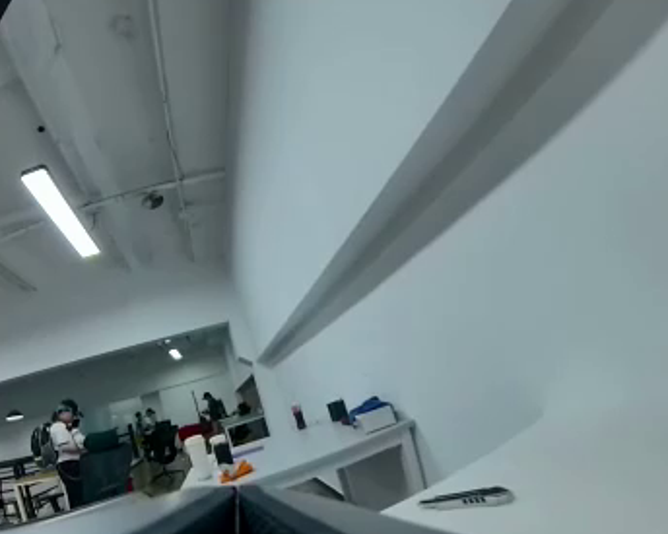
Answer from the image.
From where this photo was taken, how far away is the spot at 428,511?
1.4 feet
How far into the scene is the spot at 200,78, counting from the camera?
6.3 feet
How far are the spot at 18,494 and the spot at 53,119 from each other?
13.6 feet
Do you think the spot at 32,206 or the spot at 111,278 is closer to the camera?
the spot at 32,206
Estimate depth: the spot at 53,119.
4.9 feet
